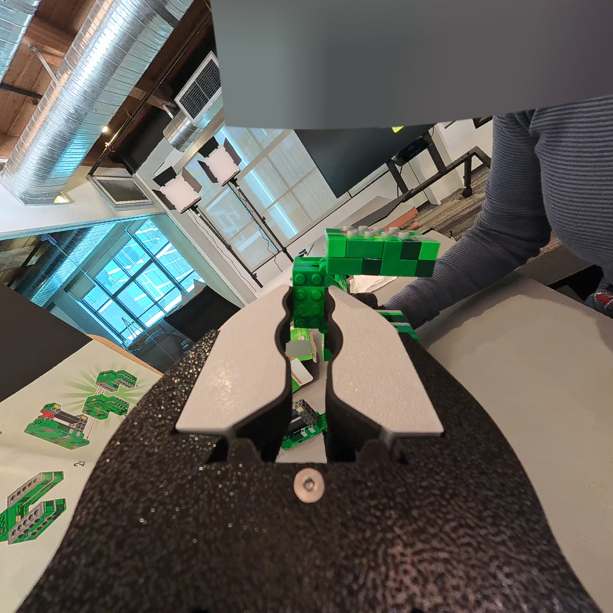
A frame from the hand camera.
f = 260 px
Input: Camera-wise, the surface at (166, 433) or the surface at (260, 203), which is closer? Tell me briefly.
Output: The surface at (166, 433), by the look of it.
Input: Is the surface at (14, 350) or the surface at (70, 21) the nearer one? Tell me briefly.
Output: The nearer one is the surface at (14, 350).
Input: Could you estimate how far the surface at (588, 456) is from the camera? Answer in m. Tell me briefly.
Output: Depth: 0.21m.
